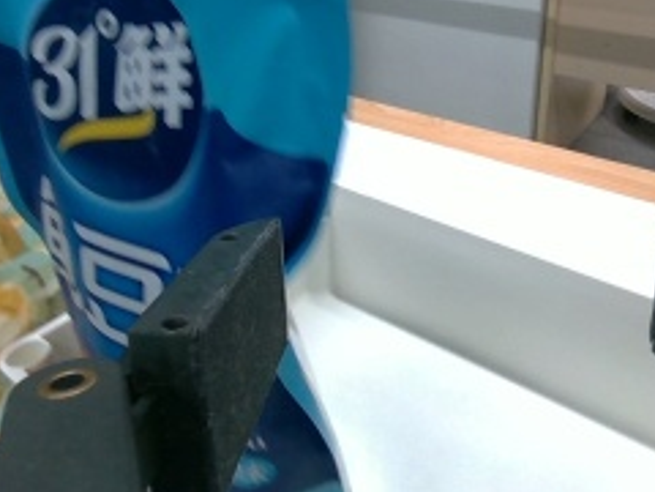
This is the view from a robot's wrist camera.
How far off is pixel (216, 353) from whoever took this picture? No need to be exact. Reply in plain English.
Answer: About 82 mm.
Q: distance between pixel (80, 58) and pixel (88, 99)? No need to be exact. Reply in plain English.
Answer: I get 11 mm.
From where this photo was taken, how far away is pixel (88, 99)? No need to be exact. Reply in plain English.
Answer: Its depth is about 171 mm.
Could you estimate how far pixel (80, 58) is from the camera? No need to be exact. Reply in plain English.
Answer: Around 168 mm.
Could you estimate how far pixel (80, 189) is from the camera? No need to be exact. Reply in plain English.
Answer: Approximately 185 mm.
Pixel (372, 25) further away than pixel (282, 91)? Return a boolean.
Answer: True
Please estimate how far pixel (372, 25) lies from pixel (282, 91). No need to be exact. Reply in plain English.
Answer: I get 1755 mm.
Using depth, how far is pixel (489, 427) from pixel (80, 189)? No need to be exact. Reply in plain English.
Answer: Roughly 221 mm in a straight line.
